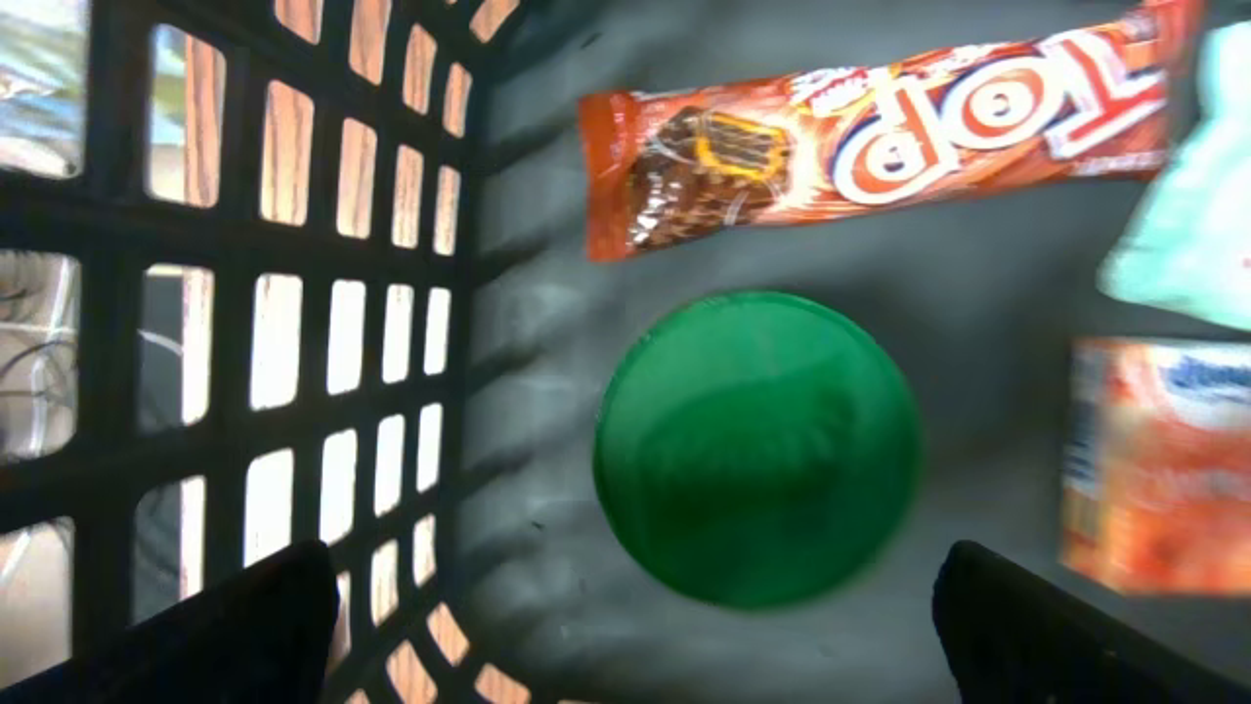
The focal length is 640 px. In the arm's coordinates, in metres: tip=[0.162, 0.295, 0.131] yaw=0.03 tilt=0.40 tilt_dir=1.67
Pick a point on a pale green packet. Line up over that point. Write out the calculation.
Pale green packet: pixel (1179, 263)
Going straight down, the gripper lands at: (629, 514)
Offset right in the picture ≈ 0.161 m
Offset up in the picture ≈ 0.057 m
Picture right, in the arm's axes = (cos(yaw), sin(yaw)) = (cos(0.03), sin(0.03)) = (1.000, 0.030)
Picture up, in the arm's axes = (-sin(yaw), cos(yaw)) = (-0.030, 1.000)
Move = offset right · picture right + offset up · picture up = 0.161 · (1.000, 0.030) + 0.057 · (-0.030, 1.000) = (0.159, 0.062) m
Target = tip + move = (0.162, 0.295) + (0.159, 0.062) = (0.321, 0.357) m
Distance to move = √(0.159² + 0.062²) = 0.171 m
Lined up to begin with (within 0.02 m)? 0.171 ≥ 0.02, so no
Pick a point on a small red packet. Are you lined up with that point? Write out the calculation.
Small red packet: pixel (823, 145)
Going straight down, the gripper lands at: (629, 514)
Offset right in the picture ≈ 0.057 m
Offset up in the picture ≈ 0.091 m
Picture right, in the arm's axes = (cos(yaw), sin(yaw)) = (cos(0.03), sin(0.03)) = (1.000, 0.030)
Picture up, in the arm's axes = (-sin(yaw), cos(yaw)) = (-0.030, 1.000)
Move = offset right · picture right + offset up · picture up = 0.057 · (1.000, 0.030) + 0.091 · (-0.030, 1.000) = (0.054, 0.093) m
Target = tip + move = (0.162, 0.295) + (0.054, 0.093) = (0.216, 0.388) m
Distance to move = √(0.054² + 0.093²) = 0.108 m
Lined up (within 0.02 m)? 0.108 ≥ 0.02, so no
